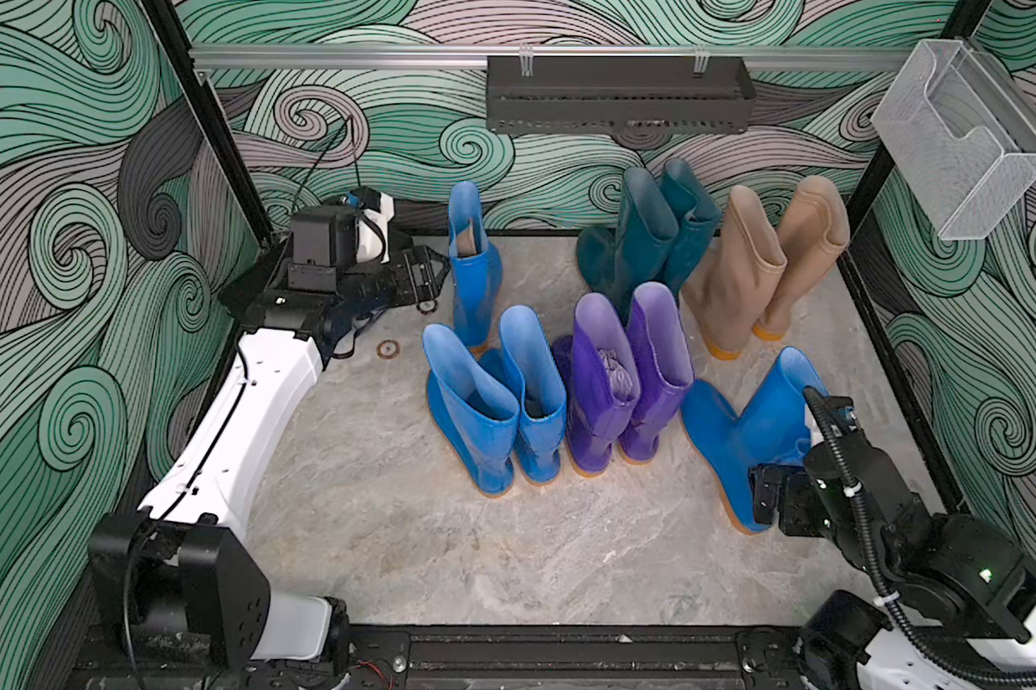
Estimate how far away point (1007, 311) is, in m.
0.867
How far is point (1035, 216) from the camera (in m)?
0.814
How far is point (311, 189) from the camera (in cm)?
119.5
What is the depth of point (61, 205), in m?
0.738
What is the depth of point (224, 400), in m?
0.490
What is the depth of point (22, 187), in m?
0.682
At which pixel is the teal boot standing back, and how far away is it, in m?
(620, 258), 0.987 m
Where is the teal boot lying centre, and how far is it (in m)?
(695, 223), 0.890 m
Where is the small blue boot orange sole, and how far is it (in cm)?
(477, 266), 85.1 cm
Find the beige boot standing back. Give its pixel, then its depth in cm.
(726, 292), 95.7 cm
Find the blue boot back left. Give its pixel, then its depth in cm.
(476, 421), 69.4 cm
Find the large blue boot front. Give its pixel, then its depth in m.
(542, 421), 0.678 m
